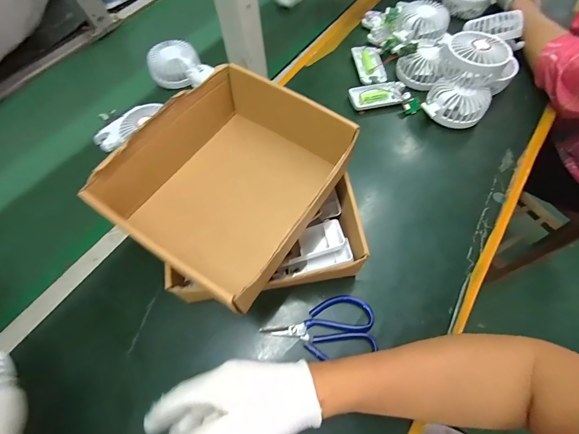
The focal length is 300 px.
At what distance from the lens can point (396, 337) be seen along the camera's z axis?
0.343 meters

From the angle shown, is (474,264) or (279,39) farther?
(279,39)

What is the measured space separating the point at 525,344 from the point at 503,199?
21.2 centimetres

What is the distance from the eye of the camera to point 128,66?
635 mm

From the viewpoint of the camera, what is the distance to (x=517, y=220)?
3.613 feet

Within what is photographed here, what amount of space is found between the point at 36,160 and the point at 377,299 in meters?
0.681

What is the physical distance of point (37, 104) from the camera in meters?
0.575

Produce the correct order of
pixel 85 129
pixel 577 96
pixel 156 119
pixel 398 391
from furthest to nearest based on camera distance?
pixel 85 129 → pixel 577 96 → pixel 156 119 → pixel 398 391

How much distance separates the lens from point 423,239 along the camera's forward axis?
15.35 inches

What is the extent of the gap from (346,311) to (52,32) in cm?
80.3

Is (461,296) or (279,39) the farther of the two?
(279,39)

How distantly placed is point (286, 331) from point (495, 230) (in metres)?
0.305

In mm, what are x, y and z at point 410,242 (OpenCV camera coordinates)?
(159, 33, 391)

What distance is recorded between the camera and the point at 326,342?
333 mm

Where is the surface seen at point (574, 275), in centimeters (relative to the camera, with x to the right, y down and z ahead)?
(114.0, 23.4, 118.7)

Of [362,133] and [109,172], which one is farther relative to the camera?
[362,133]

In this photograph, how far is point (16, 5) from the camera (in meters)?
0.544

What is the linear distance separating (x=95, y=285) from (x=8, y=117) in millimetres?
449

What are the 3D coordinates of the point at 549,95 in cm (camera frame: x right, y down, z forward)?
(42.0, -19.5, 47.8)

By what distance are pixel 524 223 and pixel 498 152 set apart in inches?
33.54

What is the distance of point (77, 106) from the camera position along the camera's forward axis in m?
0.609

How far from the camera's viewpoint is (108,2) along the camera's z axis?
65.7 cm

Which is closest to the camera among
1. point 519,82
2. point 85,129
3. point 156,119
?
point 156,119
